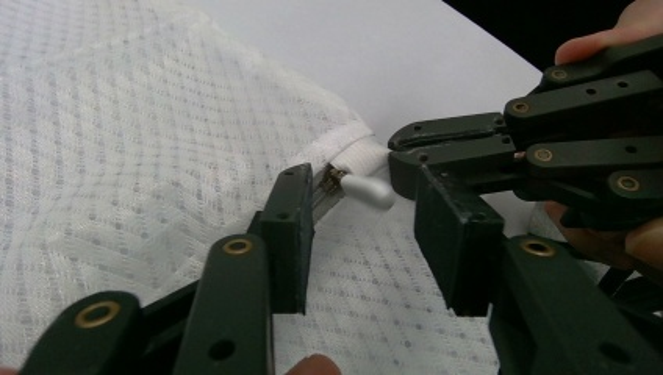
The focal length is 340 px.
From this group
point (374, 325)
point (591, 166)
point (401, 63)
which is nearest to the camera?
point (591, 166)

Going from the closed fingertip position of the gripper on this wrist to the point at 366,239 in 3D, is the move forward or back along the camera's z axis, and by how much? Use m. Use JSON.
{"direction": "forward", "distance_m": 0.044}

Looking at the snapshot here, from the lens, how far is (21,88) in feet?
0.442

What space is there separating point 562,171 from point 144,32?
0.643ft

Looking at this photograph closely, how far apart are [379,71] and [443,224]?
17.5 centimetres

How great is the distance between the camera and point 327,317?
136 mm

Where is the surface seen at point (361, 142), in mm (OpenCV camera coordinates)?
(11, -16, 124)

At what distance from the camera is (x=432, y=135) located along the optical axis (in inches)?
4.71

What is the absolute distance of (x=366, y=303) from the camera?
14.3cm

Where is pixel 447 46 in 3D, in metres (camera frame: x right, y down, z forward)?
(0.097, -0.119, 0.283)

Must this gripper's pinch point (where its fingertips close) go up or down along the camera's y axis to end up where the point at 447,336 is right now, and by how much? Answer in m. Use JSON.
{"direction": "down", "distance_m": 0.056}

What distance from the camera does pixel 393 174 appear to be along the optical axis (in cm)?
12.3

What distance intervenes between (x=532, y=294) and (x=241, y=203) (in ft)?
0.351

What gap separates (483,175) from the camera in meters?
0.113

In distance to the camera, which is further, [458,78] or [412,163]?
[458,78]

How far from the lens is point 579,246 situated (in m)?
0.142

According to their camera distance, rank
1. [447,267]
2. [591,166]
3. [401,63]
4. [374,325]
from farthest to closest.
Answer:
[401,63] > [374,325] > [591,166] > [447,267]

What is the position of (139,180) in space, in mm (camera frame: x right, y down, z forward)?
(-74, -3, 131)

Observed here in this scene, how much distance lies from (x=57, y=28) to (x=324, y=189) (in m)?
0.152

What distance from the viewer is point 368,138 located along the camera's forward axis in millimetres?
127

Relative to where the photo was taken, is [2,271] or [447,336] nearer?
[2,271]

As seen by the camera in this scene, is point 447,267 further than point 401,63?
No

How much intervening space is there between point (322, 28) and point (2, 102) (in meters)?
0.176

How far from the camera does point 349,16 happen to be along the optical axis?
0.254 m

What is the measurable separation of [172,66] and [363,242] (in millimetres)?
128

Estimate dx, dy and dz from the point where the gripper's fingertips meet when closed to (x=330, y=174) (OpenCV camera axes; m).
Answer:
(-0.010, -0.012, -0.006)

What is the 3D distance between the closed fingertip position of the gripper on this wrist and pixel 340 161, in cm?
1.8
